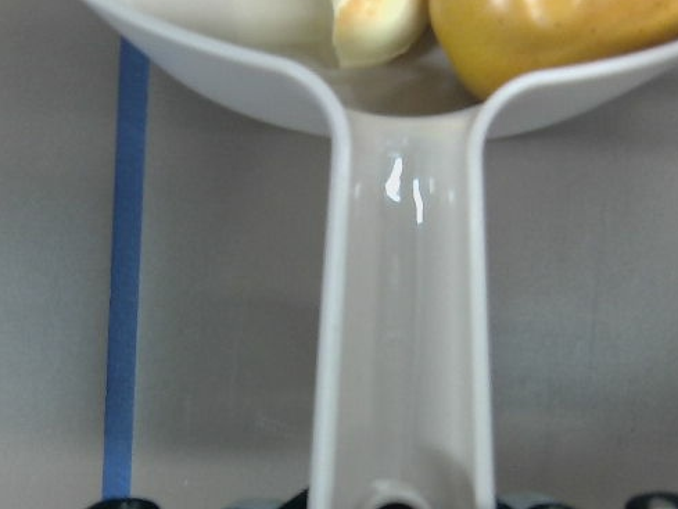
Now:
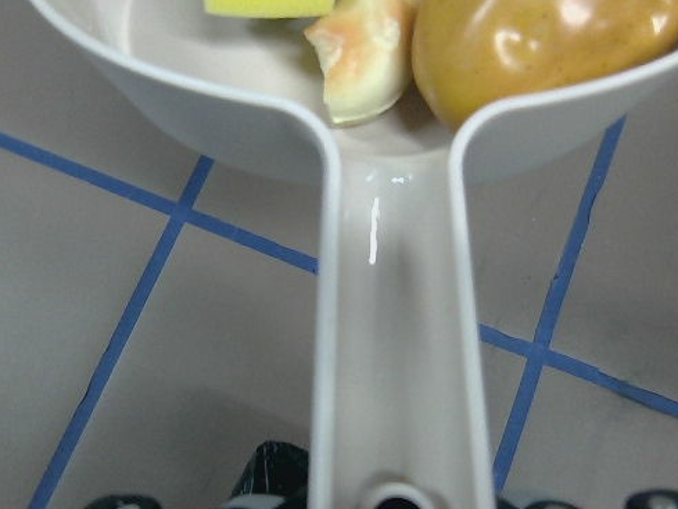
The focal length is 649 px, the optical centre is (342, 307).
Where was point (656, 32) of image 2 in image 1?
moved
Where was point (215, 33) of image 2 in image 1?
out of view
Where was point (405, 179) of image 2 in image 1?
moved
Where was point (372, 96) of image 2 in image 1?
moved
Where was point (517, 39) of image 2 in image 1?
moved
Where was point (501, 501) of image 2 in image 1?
on the gripper
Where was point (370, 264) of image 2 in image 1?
moved
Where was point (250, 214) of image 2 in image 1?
out of view
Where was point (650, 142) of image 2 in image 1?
out of view
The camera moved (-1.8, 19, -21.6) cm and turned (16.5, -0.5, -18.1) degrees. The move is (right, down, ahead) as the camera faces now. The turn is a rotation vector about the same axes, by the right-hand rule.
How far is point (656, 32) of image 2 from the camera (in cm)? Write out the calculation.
In image 1: it moved, so can't triangulate
Estimated depth ~ 16.1 cm
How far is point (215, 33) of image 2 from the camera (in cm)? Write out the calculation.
In image 1: out of view, so can't triangulate
Estimated depth ~ 19.8 cm
